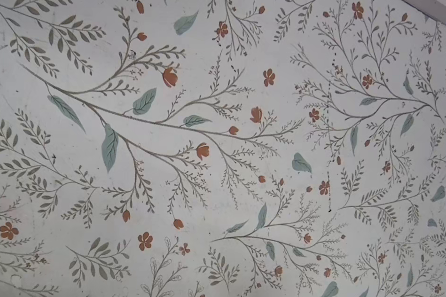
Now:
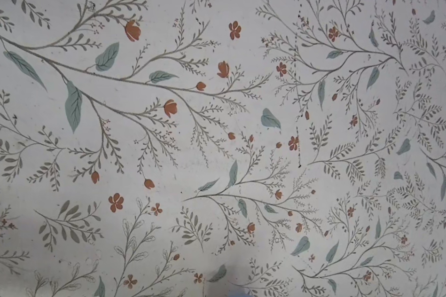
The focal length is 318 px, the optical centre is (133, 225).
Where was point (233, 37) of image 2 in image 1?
[267, 84]
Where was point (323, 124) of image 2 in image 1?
[355, 170]
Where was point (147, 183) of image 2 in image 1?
[176, 222]
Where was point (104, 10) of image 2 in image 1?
[144, 58]
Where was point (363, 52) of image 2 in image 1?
[397, 99]
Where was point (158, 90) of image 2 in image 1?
[191, 133]
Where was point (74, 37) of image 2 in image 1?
[114, 83]
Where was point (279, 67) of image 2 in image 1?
[312, 113]
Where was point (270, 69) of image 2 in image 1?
[303, 115]
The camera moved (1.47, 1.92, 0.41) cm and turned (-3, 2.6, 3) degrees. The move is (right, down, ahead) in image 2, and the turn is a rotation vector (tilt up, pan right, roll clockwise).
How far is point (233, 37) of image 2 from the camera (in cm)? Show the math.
Match in image 1: (267, 84)
Lens distortion: small, but non-square pixels can throw off triangulation
Depth by eye ~ 33.7 cm
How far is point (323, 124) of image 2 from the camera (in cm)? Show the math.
Match in image 1: (355, 170)
Lens distortion: small, but non-square pixels can throw off triangulation
Depth by eye ~ 40.1 cm
